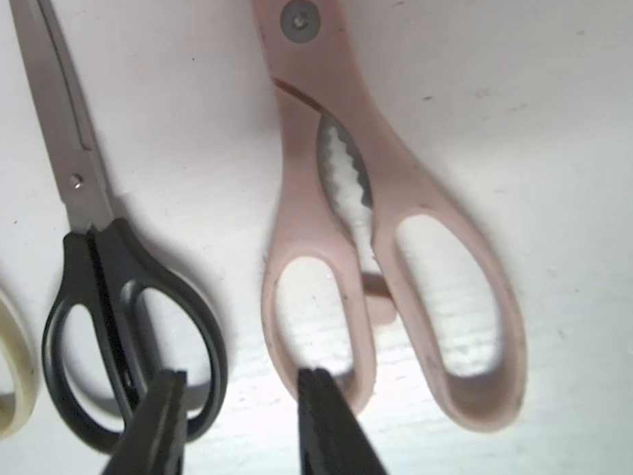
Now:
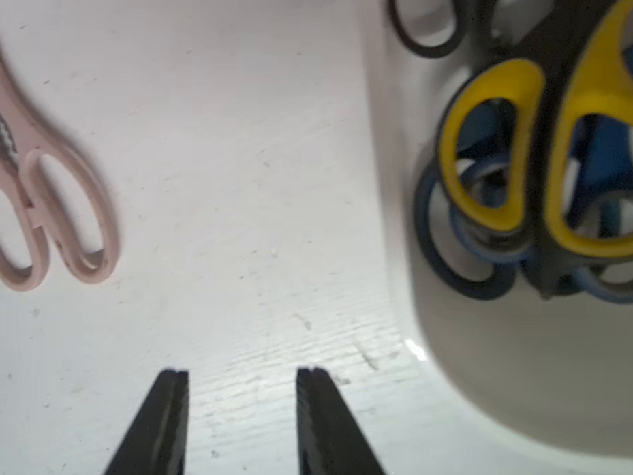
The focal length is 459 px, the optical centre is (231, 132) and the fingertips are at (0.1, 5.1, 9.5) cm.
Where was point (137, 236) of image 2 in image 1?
[550, 362]
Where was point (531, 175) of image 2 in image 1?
out of view
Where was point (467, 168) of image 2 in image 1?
out of view
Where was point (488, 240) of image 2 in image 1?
out of view
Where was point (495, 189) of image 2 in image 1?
out of view
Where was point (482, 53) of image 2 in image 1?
out of view
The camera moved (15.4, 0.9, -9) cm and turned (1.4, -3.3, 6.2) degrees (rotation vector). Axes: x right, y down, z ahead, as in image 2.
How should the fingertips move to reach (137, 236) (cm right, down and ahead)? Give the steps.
In image 1: (550, 362)
Lens distortion: small
With the camera's turn undone = (550, 362) rotated by (-1.4, 3.3, -6.2) degrees = (621, 347)
Disparity in x = 621 - 137 = 484 px
Pixels from centre = 621 - 231 = 390 px
Depth = (focal length × move right - pixels from centre × move ahead) / disparity = (459 × 15.4 - 390 × (-9)) / 484 = (7068.6 - (-3510)) / 484 = 10578.6 / 484 = 21.9 cm
Right of the camera ≈ -4.5 cm
Down from the camera ≈ 4.6 cm
Offset = (right, down, depth) - fingertips = (-4.5, 4.6, 21.9) - (0.1, 5.1, 9.5) = (-4.6, -0.5, 12.4) cm
Between the fingers? no
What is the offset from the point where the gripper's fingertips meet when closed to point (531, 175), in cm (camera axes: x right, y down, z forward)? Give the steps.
In image 1: out of view, so can't triangulate
Depth by eye ≈ 14.6 cm
Right of the camera = (x - centre x) × depth / focal length = (531 - 231) × 14.6 / 459 = 9.5 cm
Down from the camera = (y - centre y) × depth / focal length = (175 - 132) × 14.6 / 459 = 1.4 cm
Offset = (right, down, depth) - fingertips = (9.5, 1.4, 14.6) - (0.1, 5.1, 9.5) = (9.4, -3.7, 5.1) cm
Between the fingers? no
